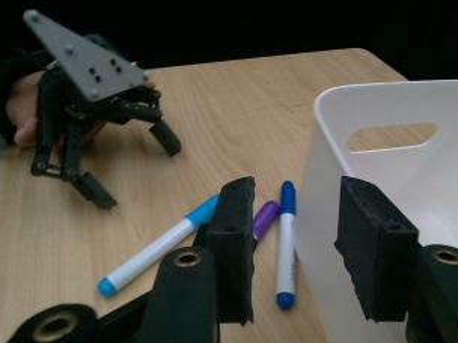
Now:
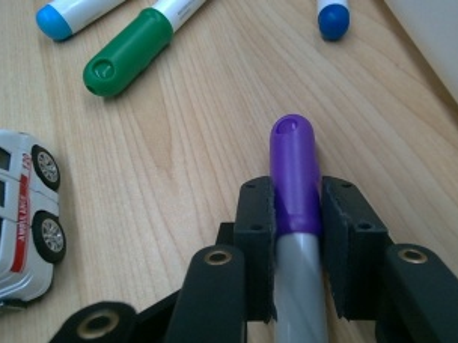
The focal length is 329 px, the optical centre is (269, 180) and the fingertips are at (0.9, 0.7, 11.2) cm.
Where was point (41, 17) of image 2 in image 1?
[100, 286]
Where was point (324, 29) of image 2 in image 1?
[279, 304]
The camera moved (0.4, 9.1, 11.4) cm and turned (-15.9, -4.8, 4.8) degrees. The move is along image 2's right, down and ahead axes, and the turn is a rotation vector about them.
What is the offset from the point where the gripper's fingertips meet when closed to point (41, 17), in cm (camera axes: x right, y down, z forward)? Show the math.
Match in image 1: (100, 286)
Lens distortion: small
Without the rotation = (100, 286) rotated by (15.9, 4.8, -4.8) degrees = (146, 201)
Disparity in y = 201 − 17 = 184 px
Pixels from centre = 201 − 180 = 21 px
Depth = (focal length × move down − pixels from centre × move ahead) ÷ disparity = (329 × 9.1 − 21 × 11.4) ÷ 184 = (2993.9 − 239.4) ÷ 184 = 2754.5 ÷ 184 = 15.0 cm
Right of the camera = (x − centre x) × depth ÷ focal length = (41 − 269) × 15.0 ÷ 329 = -10.4 cm
Down from the camera = (y − centre y) × depth ÷ focal length = (17 − 180) × 15.0 ÷ 329 = -7.4 cm
From the fingertips = (right, down, depth) − fingertips = (-10.4, -7.4, 15.0) − (0.9, 0.7, 11.2) = (-11.3, -8.1, 3.8) cm
Is that point where the fingertips would close? no
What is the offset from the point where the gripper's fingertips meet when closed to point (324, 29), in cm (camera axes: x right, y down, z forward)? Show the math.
Match in image 1: (279, 304)
Lens distortion: small
Without the rotation = (279, 304) rotated by (15.9, 4.8, -4.8) degrees = (312, 206)
Disparity in y = 206 − 29 = 177 px
Pixels from centre = 206 − 180 = 26 px
Depth = (focal length × move down − pixels from centre × move ahead) ÷ disparity = (329 × 9.1 − 26 × 11.4) ÷ 177 = (2993.9 − 296.4) ÷ 177 = 2697.5 ÷ 177 = 15.2 cm
Right of the camera = (x − centre x) × depth ÷ focal length = (324 − 269) × 15.2 ÷ 329 = 2.5 cm
Down from the camera = (y − centre y) × depth ÷ focal length = (29 − 180) × 15.2 ÷ 329 = -7.0 cm
From the fingertips = (right, down, depth) − fingertips = (2.5, -7.0, 15.2) − (0.9, 0.7, 11.2) = (1.6, -7.7, 4.0) cm
Is that point where the fingertips would close? no
